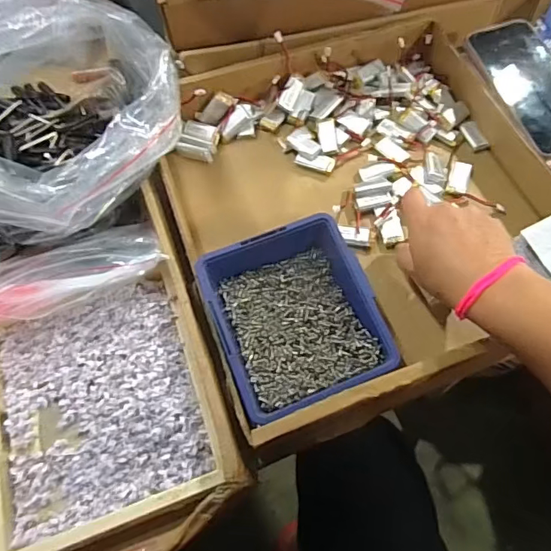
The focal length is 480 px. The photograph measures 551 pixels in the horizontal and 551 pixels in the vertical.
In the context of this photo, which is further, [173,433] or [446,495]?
[446,495]

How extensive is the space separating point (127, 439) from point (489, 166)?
17.13 inches

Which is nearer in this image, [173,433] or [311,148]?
[173,433]

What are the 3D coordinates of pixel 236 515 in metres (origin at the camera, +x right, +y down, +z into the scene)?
(-0.082, 0.513, 1.044)

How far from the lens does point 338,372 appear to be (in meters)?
0.378

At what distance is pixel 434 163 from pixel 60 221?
357 millimetres

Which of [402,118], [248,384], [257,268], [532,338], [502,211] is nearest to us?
[532,338]

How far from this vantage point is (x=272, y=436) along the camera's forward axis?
0.338 metres

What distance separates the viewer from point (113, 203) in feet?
1.436

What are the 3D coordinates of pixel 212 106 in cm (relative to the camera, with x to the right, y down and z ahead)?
(-6.7, -18.2, 51.7)

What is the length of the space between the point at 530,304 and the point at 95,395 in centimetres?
33.6

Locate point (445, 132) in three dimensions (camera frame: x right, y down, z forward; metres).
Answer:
(0.184, -0.155, 0.509)

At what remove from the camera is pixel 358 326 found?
1.290 ft

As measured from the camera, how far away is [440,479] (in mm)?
1041

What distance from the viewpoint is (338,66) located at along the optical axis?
540 mm

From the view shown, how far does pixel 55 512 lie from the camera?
14.30 inches

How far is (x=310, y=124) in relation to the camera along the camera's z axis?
1.769 feet

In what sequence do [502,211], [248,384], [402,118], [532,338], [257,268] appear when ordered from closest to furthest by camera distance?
[532,338] → [248,384] → [257,268] → [502,211] → [402,118]

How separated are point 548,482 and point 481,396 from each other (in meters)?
0.202

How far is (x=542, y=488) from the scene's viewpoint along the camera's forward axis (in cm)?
97.1

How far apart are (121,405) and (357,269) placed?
0.216 metres

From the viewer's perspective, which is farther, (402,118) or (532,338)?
(402,118)

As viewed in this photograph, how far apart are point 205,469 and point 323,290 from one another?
6.65 inches
